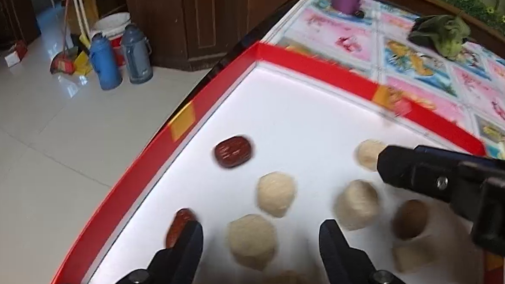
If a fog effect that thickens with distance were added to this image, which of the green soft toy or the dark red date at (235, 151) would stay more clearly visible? the dark red date
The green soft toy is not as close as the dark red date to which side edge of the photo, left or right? left
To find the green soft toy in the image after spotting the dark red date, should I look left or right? right
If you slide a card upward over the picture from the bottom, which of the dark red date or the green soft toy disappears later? the green soft toy
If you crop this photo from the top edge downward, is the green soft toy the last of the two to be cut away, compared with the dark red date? no
